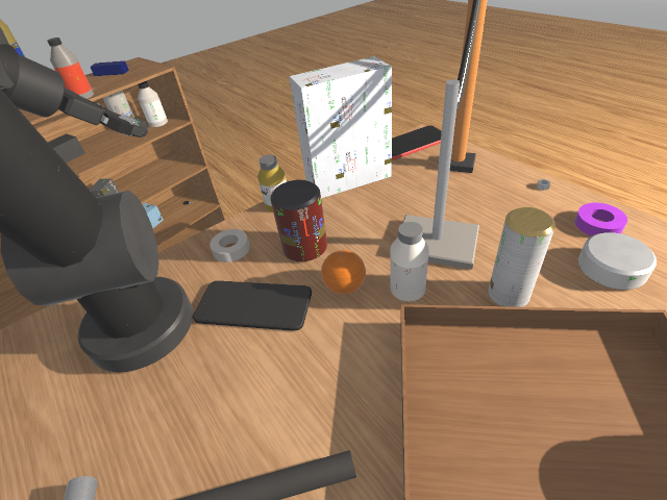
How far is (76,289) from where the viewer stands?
443 mm

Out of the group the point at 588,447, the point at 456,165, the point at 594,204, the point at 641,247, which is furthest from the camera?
the point at 456,165

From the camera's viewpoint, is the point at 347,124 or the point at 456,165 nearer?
the point at 347,124

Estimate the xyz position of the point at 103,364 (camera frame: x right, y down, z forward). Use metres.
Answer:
(-0.288, 0.143, 0.512)

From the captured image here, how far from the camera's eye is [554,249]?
2.020 feet

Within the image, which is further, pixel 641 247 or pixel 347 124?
pixel 347 124

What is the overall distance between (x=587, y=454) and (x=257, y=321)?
1.308ft

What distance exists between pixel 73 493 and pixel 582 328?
0.588 meters

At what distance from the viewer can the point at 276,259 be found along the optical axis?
2.151 ft

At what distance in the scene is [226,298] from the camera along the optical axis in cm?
59.2

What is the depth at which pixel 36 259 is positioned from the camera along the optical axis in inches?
16.40

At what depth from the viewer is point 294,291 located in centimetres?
59.1

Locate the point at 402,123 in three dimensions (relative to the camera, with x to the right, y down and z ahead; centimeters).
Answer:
(47.1, -86.1, 277.5)

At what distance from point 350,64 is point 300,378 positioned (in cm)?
51.2

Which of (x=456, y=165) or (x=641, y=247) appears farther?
(x=456, y=165)

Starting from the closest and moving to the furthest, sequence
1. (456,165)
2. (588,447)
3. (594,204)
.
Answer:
(588,447) → (594,204) → (456,165)

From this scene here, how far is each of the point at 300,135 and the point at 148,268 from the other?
37.3 cm

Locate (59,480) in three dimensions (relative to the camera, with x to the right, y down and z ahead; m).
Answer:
(-0.290, 0.244, 0.432)

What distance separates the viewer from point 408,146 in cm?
86.9

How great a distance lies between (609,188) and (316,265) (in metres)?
2.020

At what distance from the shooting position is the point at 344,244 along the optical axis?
668mm

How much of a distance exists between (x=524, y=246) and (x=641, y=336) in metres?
0.189

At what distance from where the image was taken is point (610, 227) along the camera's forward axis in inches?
24.10
